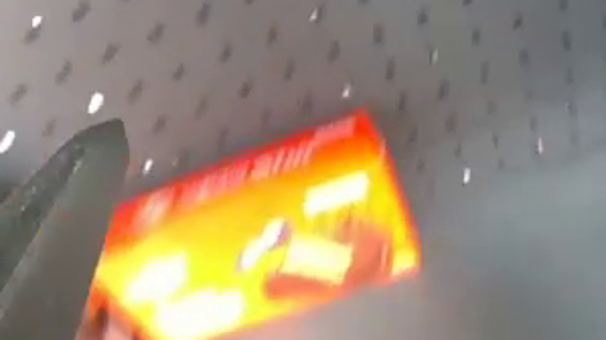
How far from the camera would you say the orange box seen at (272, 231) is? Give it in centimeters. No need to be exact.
Approx. 35 cm.
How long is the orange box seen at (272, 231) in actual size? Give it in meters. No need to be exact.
Approx. 0.16 m.
